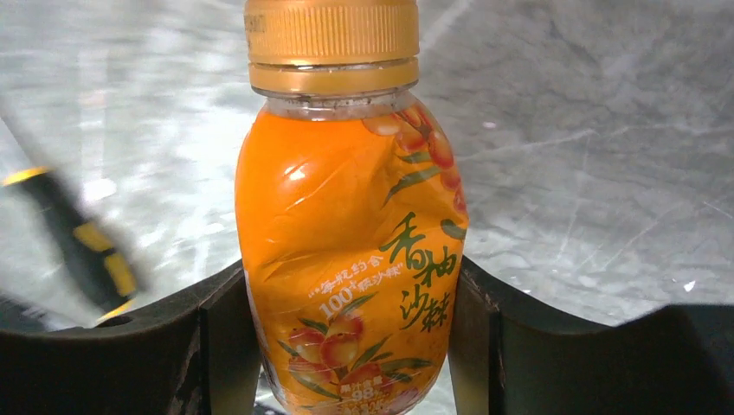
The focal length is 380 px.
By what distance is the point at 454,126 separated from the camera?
0.603 feet

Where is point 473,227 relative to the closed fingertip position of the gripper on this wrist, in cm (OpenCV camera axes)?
(5.9, -0.7, 5.2)

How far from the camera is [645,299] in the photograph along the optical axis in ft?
0.652

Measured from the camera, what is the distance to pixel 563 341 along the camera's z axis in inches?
2.04

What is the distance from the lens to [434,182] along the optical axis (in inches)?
3.54

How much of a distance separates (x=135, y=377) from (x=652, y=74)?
0.206 meters

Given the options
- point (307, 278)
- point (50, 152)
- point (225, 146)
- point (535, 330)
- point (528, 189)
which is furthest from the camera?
point (50, 152)

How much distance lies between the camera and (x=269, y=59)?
7.6cm

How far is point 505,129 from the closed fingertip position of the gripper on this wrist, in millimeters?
93

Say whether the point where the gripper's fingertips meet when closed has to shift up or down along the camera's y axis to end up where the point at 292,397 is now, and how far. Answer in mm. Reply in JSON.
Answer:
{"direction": "down", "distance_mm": 34}

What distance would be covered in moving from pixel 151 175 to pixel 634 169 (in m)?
0.263

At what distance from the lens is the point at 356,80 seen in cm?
7.7

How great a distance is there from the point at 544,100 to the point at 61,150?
27.9cm

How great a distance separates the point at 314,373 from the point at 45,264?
284mm

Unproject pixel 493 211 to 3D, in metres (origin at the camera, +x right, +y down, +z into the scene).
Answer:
(0.063, 0.003, 0.196)

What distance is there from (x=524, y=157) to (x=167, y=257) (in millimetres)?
228

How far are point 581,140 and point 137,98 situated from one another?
9.24 inches

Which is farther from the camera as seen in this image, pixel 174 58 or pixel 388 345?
pixel 174 58

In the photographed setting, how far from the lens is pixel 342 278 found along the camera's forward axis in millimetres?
88

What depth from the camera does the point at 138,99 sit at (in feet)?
0.685

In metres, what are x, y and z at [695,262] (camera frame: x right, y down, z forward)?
(0.162, 0.028, 0.187)

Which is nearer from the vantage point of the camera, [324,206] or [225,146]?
[324,206]

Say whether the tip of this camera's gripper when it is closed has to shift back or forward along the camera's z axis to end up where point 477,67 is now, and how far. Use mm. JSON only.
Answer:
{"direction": "forward", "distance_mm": 23}

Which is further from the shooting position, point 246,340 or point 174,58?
point 174,58

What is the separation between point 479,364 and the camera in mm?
92

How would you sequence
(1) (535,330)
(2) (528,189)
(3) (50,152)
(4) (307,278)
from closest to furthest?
(1) (535,330)
(4) (307,278)
(2) (528,189)
(3) (50,152)

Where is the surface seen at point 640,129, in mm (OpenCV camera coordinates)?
(121, -35, 169)
